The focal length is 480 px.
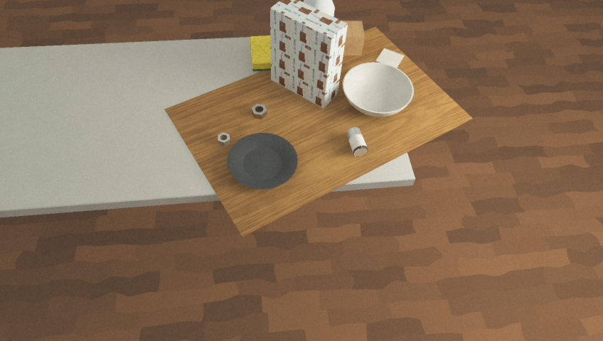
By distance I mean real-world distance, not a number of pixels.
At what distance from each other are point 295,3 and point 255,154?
0.347m

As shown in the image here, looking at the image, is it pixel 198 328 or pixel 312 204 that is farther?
pixel 312 204

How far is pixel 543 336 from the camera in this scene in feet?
5.059

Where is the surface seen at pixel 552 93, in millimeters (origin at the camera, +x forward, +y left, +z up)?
(2179, -1129, 348)

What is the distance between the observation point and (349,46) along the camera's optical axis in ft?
4.173

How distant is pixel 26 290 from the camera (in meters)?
1.558

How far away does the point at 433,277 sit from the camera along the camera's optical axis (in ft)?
5.388

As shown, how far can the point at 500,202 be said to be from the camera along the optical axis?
1828mm

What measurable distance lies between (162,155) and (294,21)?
41.3cm

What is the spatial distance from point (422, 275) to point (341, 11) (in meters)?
1.440

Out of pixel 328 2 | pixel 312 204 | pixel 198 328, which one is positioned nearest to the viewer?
pixel 328 2

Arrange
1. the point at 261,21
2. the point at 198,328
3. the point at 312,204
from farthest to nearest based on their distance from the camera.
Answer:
1. the point at 261,21
2. the point at 312,204
3. the point at 198,328

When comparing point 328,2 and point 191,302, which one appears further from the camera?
point 191,302

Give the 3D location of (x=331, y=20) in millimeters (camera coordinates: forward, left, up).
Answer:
(1040, -63, 323)

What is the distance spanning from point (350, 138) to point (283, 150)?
156 mm

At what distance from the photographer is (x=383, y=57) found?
50.99 inches

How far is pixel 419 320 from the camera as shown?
5.104 feet

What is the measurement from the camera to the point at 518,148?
198.4cm

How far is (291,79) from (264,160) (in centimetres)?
23.2

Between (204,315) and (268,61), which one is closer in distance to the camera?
(268,61)

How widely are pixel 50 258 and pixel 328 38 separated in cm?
123.0

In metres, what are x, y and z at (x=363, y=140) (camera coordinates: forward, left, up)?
(1.095, -0.141, 0.068)

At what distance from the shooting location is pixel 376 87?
1225mm
